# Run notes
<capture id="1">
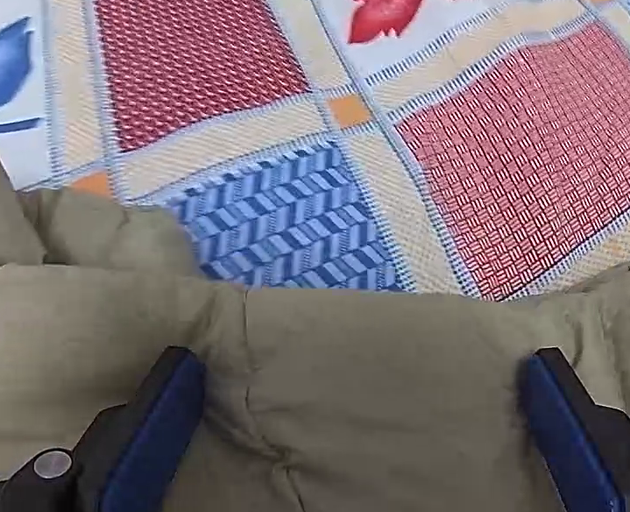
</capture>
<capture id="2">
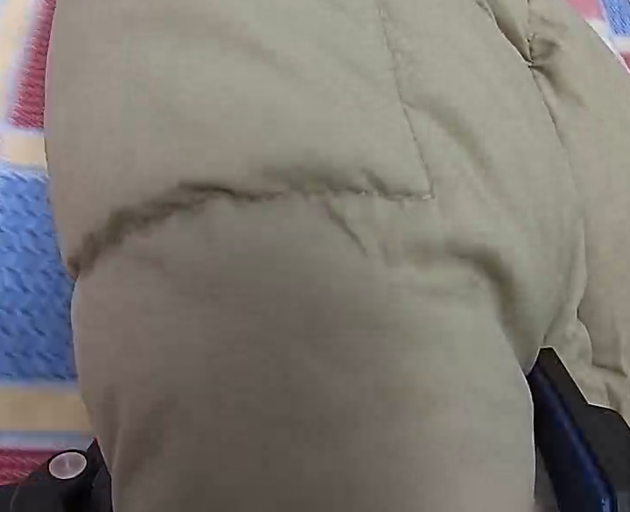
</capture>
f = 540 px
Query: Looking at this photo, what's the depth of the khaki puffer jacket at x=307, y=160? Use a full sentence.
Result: The distance between the lens and the khaki puffer jacket at x=307, y=160 is 8.9cm.
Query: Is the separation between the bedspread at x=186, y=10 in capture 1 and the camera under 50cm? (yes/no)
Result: Yes
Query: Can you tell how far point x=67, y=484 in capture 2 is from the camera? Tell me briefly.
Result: The scene depth at point x=67, y=484 in capture 2 is 7.5cm.
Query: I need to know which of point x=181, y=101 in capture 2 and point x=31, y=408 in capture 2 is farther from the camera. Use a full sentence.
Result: Of point x=181, y=101 in capture 2 and point x=31, y=408 in capture 2, the more distant from the viewpoint is point x=31, y=408 in capture 2.
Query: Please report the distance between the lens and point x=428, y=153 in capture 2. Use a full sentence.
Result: By my estimate, point x=428, y=153 in capture 2 is 9.4cm from the camera.
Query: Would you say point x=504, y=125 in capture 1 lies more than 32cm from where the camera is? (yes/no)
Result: No
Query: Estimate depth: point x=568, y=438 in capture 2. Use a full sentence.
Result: Along the camera's viewing axis, point x=568, y=438 in capture 2 is 8.3cm out.
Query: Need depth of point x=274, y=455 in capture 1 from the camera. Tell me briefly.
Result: Point x=274, y=455 in capture 1 lies at roughly 12.8cm from the camera.
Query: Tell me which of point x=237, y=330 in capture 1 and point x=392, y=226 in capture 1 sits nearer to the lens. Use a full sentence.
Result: Of point x=237, y=330 in capture 1 and point x=392, y=226 in capture 1, the shallower in depth is point x=237, y=330 in capture 1.
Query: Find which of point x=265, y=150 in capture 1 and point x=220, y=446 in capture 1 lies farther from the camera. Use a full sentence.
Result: Of the pair point x=265, y=150 in capture 1 and point x=220, y=446 in capture 1, the one farther out is point x=265, y=150 in capture 1.
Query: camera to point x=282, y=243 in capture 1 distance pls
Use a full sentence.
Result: Relative to the camera, point x=282, y=243 in capture 1 sits at a depth of 20.8cm.
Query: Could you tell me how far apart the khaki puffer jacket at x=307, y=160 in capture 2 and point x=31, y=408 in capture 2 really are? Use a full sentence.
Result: The direct distance between the khaki puffer jacket at x=307, y=160 in capture 2 and point x=31, y=408 in capture 2 works out to 19.0cm.
